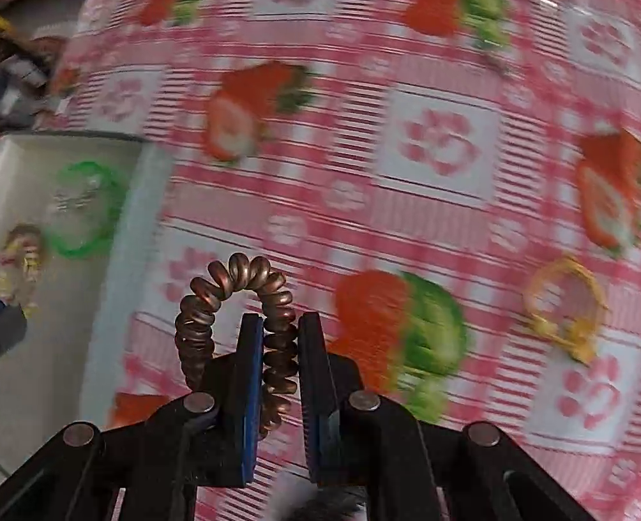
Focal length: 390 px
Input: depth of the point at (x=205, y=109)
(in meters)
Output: About 0.262 m.
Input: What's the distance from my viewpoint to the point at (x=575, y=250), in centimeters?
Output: About 19.7 cm.
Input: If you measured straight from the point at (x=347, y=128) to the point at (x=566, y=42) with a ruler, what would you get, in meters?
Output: About 0.185 m.
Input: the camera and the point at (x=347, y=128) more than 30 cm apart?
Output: No.
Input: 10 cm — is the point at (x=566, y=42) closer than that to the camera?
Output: No.
